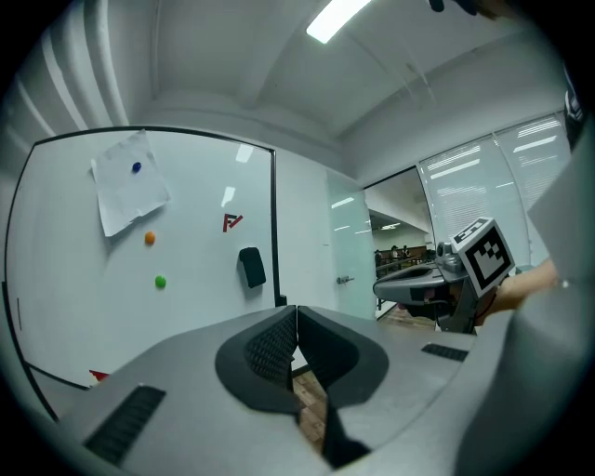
- How far is the spot at (286, 362) from where the picture was taken?
- ~8.2 centimetres.
- How far is the spot at (259, 262) from where the picture was taken?
- ~40.8 centimetres.
- How far is the spot at (251, 258) from where the picture was taken?
- ~39.7 centimetres.
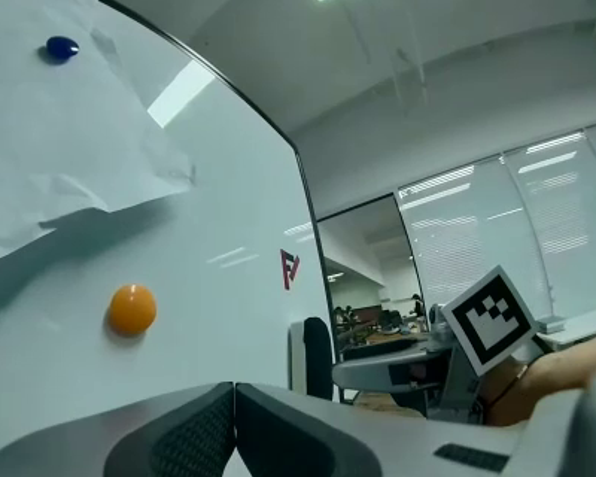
- How far is the spot at (149, 371) from where the picture was taken?
- ~10.3 centimetres.
- How far is the spot at (212, 182) from where the picture was taken?
- ~22.5 centimetres.
- How far is the spot at (93, 185) from where the picture was taken?
- ~9.8 centimetres.
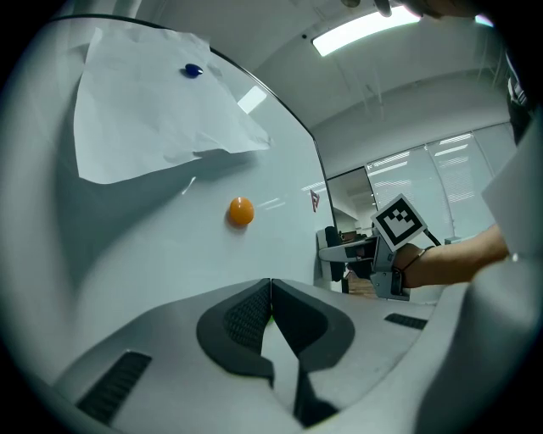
- How far is the spot at (320, 121) from where the picture was taken?
- ~219.0 centimetres.
- How far is the spot at (236, 201) from where the picture was taken?
- ~12.7 centimetres.
- How far is the spot at (243, 117) from where the picture was taken?
- ~16.2 centimetres.
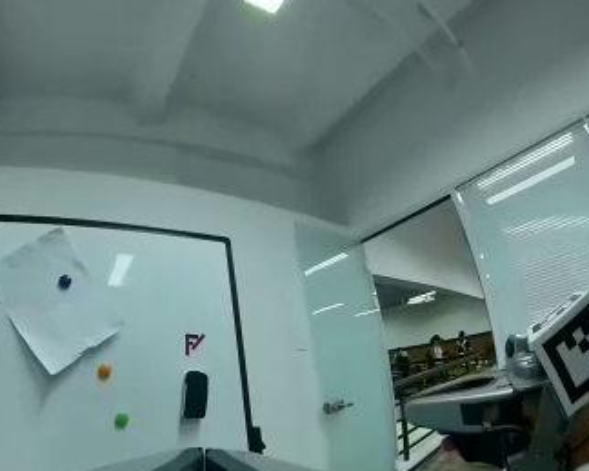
- How far is the spot at (75, 402) from where the picture was taken?
- ~36.9 centimetres.
- How far is the spot at (326, 419) from where the picture was taken?
- ~164.1 centimetres.
- How far is the spot at (337, 159) from where the picture was taken?
- ~311.7 centimetres.
